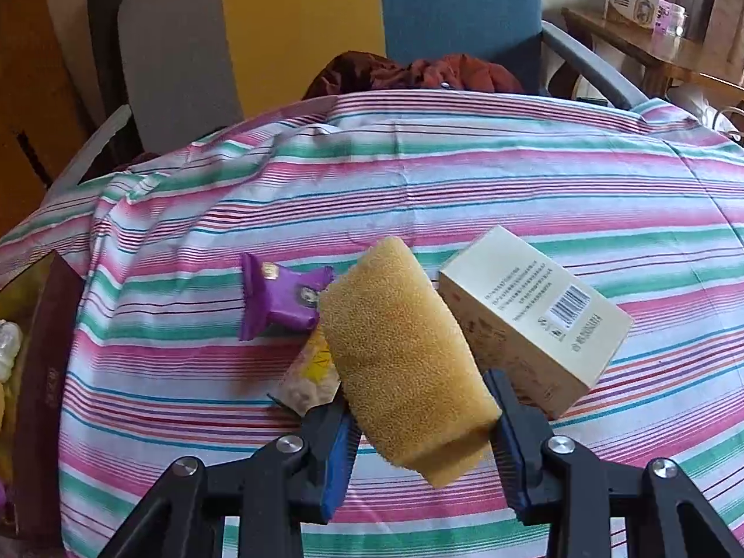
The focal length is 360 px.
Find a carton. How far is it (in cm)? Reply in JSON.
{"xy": [537, 316], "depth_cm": 16.7}
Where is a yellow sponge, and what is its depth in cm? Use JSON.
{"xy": [403, 351], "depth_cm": 9.3}
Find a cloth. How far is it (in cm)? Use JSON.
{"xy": [695, 281], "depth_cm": 23.3}
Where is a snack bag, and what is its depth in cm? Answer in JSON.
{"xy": [313, 377], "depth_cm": 17.9}
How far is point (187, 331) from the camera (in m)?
0.220
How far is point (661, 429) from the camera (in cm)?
16.9
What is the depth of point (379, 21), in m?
0.649
